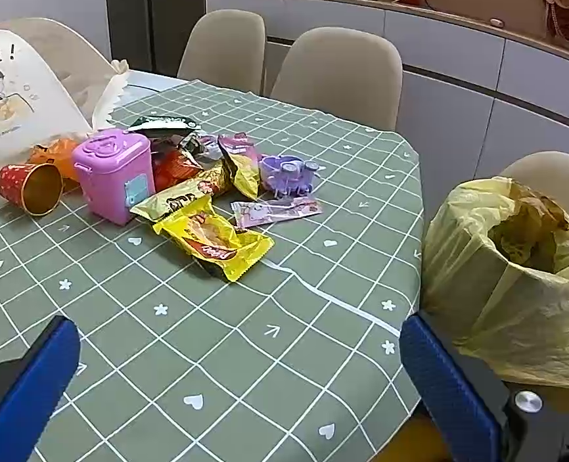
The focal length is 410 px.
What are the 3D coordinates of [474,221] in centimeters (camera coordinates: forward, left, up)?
(40.0, -20.5, 0.8)

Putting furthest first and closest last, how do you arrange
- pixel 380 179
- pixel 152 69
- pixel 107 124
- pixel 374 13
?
pixel 152 69
pixel 374 13
pixel 107 124
pixel 380 179

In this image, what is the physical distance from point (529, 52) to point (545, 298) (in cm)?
101.7

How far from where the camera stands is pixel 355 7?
125.3 cm

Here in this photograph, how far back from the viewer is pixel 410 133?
4.495 feet

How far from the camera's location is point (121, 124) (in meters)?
0.72

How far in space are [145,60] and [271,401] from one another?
2138 millimetres

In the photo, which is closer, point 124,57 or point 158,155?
point 158,155

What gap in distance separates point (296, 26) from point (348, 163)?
1036mm

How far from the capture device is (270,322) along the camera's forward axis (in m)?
0.37

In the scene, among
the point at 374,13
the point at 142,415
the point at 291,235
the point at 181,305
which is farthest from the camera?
the point at 374,13

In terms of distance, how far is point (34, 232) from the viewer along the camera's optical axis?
442 mm

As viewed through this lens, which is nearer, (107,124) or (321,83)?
(107,124)

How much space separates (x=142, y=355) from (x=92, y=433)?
0.285 ft

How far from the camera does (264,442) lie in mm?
277

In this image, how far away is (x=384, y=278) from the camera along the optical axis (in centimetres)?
43.0

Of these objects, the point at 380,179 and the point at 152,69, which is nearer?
the point at 380,179

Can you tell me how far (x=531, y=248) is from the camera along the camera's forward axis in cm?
48.9

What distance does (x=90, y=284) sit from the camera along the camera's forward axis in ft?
1.26

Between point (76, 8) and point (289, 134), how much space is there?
77.61 inches

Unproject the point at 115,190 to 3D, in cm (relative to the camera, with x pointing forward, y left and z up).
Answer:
(43.4, 19.3, 4.6)

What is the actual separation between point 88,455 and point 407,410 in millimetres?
283

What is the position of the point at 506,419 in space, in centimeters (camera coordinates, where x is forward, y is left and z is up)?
(7.2, -5.0, -4.1)
